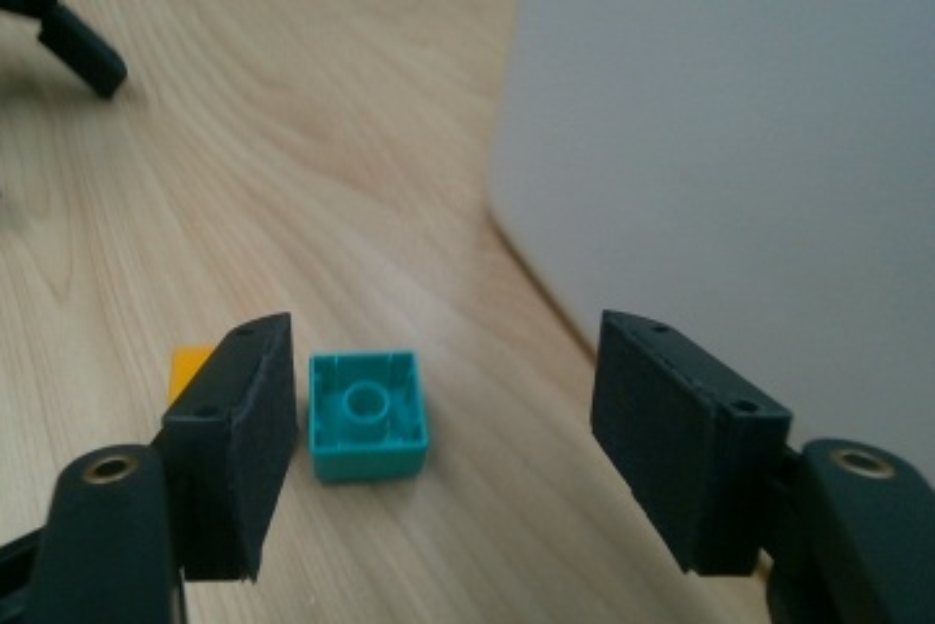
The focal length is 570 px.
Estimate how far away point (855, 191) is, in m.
0.10
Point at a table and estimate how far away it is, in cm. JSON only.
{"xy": [81, 300], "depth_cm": 20.3}
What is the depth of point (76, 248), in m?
0.22
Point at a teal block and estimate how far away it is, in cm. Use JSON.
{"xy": [367, 417], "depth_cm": 16.6}
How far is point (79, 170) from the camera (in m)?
0.25
